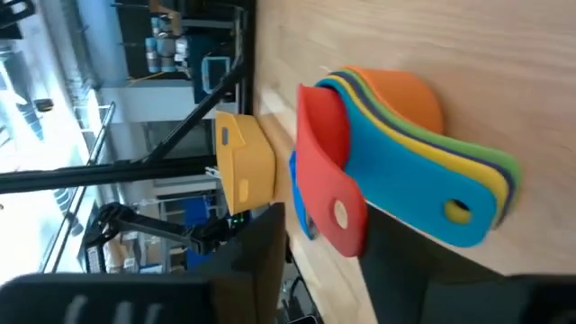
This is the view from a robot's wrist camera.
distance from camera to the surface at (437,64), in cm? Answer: 17.6 cm
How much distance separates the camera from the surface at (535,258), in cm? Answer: 13.5 cm
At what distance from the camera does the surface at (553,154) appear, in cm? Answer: 12.5 cm
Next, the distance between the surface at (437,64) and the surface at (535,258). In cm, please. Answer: 11.5 cm
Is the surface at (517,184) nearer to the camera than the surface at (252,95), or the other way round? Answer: the surface at (517,184)
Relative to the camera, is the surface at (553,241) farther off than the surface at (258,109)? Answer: no
